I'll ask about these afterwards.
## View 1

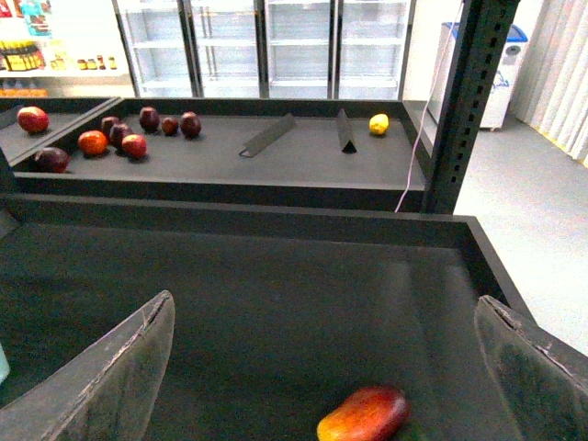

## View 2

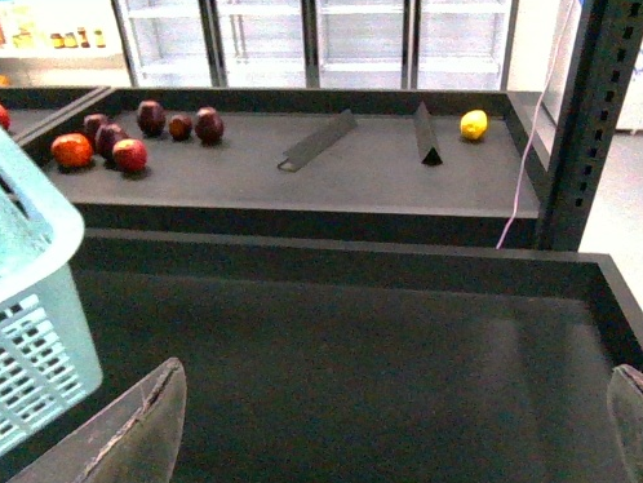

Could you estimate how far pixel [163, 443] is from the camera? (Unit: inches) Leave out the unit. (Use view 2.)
3.5
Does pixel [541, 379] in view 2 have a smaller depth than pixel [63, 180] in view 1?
yes
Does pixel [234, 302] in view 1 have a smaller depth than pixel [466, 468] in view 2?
no
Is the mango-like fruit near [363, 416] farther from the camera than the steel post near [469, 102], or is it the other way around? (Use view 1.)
steel post
